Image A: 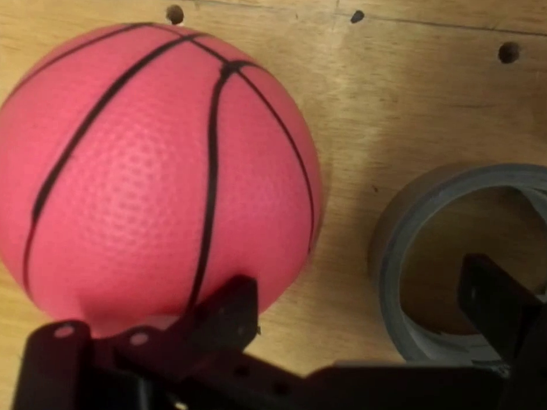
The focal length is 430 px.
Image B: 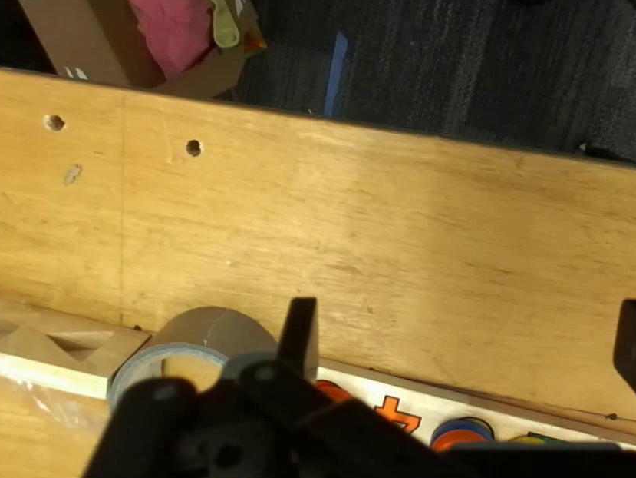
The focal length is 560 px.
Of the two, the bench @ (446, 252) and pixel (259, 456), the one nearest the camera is pixel (259, 456).
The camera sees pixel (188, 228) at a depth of 33.3 cm.
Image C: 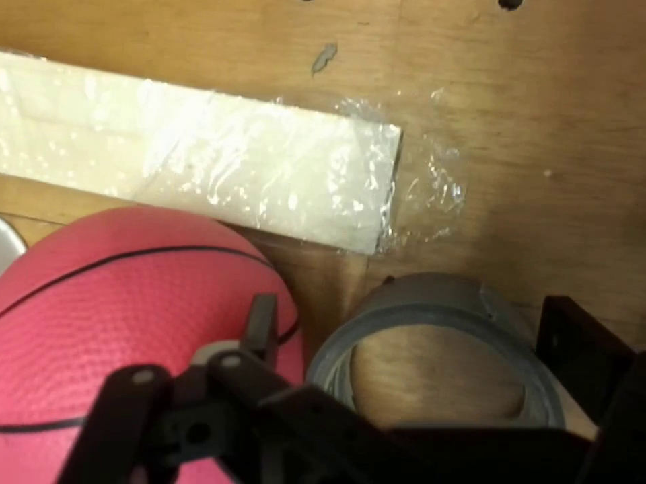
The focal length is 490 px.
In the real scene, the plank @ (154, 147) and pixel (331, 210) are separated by 8.0 cm, point to point.
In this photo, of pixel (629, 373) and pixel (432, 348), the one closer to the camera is pixel (629, 373).
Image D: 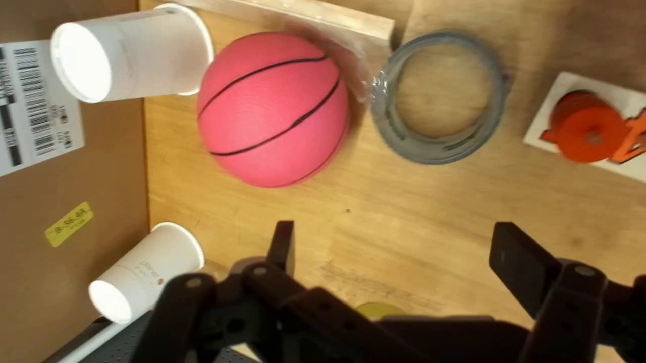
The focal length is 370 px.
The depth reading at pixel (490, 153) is 30.3 cm.
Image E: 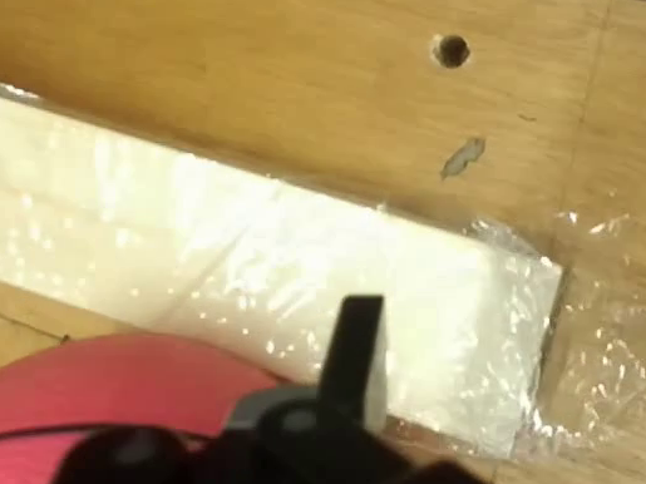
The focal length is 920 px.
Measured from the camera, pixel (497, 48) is 24.2 cm away.
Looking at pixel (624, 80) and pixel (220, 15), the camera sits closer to pixel (624, 80).
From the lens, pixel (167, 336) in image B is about 31.4 cm away.
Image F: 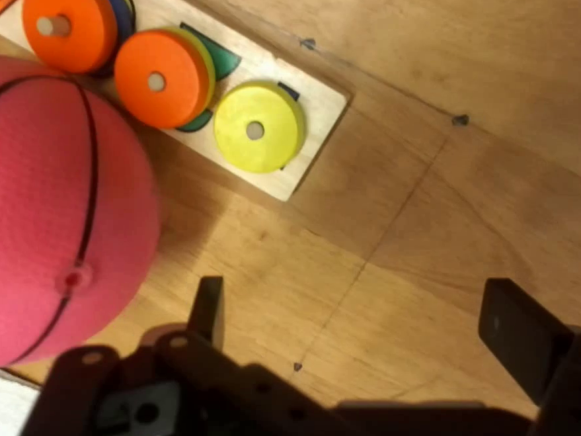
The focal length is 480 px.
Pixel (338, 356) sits 26.0 cm from the camera.
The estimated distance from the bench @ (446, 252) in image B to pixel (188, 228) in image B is 14.9 cm.
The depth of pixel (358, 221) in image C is 19.8 cm.
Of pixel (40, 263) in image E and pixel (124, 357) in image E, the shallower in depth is pixel (124, 357) in image E.
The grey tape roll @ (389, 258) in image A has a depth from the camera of 16.1 cm.
